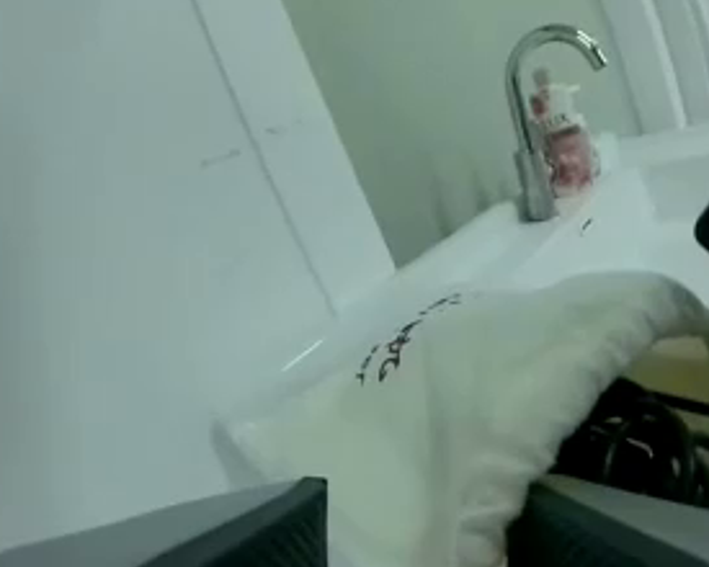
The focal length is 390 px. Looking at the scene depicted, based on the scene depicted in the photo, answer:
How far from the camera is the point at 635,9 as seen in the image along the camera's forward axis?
114.0 centimetres

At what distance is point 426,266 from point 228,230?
0.756 feet

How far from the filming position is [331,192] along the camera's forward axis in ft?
1.35

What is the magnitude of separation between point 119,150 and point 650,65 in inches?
72.59

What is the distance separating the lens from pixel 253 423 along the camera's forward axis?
0.31 m

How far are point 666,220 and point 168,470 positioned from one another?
874 millimetres

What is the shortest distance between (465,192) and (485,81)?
0.953 ft

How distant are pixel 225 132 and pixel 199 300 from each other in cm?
15.8

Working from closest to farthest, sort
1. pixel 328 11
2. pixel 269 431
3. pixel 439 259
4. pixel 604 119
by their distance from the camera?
1. pixel 269 431
2. pixel 439 259
3. pixel 328 11
4. pixel 604 119

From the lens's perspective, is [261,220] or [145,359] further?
[261,220]

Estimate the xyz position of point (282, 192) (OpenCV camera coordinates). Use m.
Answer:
(-0.072, -0.091, 0.384)

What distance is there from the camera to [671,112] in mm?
1226

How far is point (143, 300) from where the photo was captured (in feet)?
1.06

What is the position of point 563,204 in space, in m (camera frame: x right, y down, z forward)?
(0.328, -0.128, 0.555)

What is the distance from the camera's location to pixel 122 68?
12.14 inches

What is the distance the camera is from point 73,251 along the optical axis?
11.63 inches

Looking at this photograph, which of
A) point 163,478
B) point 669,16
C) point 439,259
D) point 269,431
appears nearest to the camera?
point 269,431

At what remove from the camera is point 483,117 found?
30.32 inches

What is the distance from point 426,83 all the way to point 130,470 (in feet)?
2.45

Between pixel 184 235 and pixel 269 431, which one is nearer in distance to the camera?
pixel 269 431

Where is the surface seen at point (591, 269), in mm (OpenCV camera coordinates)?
(335, -22, 489)

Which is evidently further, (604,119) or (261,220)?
(604,119)

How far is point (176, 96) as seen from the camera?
33.3 centimetres
